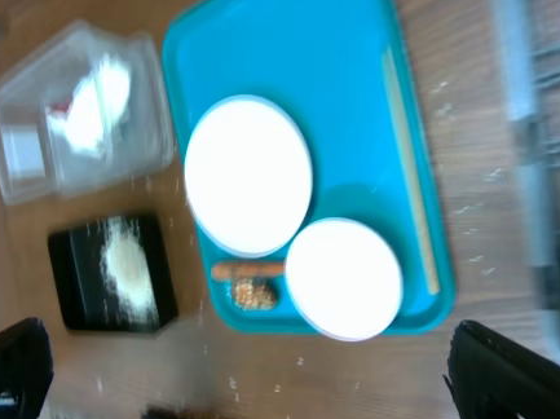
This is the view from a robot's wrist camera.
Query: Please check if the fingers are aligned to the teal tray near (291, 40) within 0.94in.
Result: no
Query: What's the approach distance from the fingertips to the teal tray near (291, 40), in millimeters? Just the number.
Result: 423
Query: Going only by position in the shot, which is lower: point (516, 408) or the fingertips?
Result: point (516, 408)
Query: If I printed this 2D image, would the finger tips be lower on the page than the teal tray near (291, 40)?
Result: yes
